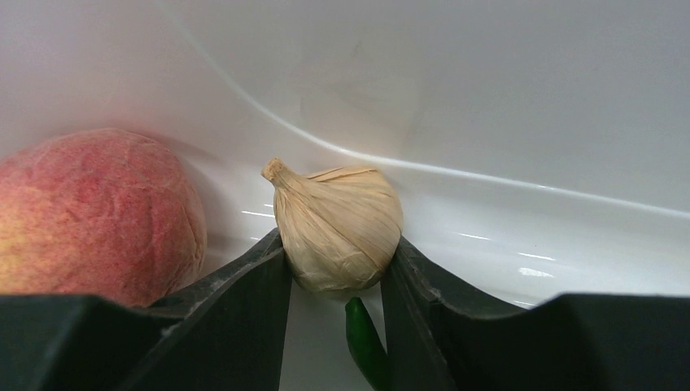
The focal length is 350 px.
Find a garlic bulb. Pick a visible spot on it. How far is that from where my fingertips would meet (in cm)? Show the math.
Where the fingertips would meet: at (336, 237), depth ≈ 14.9 cm
Garlic bulb: at (338, 228), depth ≈ 11.0 cm
Ahead = object depth - fingertip depth = 11.0 - 14.9 = -3.9 cm
Right of the fingertips ≈ 0.1 cm
Down from the fingertips ≈ -0.7 cm
Straight-line distance = √(ahead² + right² + down²) = √((-3.9)² + 0.1² + (-0.7)²) = 4.0 cm
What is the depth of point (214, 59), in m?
0.117
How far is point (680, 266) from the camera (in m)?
0.140
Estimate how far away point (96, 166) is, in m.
0.100
